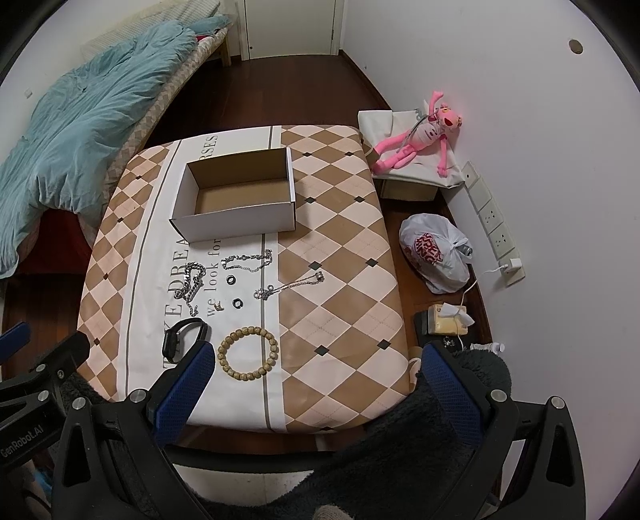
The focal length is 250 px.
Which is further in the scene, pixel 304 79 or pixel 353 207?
pixel 304 79

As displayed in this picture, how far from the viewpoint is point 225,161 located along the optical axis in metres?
0.356

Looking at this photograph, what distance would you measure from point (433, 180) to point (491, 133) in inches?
11.45

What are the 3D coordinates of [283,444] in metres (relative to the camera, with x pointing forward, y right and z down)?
(0.598, -0.104, 0.511)

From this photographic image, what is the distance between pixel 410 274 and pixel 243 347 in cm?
69.8

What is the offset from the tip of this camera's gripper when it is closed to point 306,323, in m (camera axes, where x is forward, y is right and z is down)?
(0.193, -0.017, 0.032)

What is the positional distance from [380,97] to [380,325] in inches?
60.12

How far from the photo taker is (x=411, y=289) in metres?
0.827

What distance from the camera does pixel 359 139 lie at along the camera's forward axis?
1.577 ft

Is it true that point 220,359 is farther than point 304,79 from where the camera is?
No

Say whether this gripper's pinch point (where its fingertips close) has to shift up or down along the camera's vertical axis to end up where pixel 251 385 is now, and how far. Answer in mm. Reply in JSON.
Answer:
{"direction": "down", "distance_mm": 109}

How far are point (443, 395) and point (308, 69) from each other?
2247mm

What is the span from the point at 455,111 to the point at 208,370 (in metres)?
1.018

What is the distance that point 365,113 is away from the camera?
2.985ft

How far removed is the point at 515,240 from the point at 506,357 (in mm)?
379

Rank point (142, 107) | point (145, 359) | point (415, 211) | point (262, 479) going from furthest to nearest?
1. point (415, 211)
2. point (142, 107)
3. point (145, 359)
4. point (262, 479)

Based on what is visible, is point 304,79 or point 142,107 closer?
point 142,107

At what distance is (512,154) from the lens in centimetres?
48.3

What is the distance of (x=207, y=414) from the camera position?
0.264 metres

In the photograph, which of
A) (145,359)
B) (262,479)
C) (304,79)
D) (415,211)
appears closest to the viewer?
(262,479)

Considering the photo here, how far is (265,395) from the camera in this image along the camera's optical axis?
282 mm

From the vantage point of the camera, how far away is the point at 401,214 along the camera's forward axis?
93.7cm

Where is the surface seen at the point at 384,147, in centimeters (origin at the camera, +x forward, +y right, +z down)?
(80.7, 24.1, -45.8)

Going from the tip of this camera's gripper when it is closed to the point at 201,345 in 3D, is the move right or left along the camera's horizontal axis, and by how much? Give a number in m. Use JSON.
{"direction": "left", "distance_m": 0.055}

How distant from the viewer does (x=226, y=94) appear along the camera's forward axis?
132.2 cm

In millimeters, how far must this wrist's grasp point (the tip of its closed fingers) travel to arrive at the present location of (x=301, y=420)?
211

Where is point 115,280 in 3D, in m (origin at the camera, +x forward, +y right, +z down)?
(0.323, -0.358, 0.015)
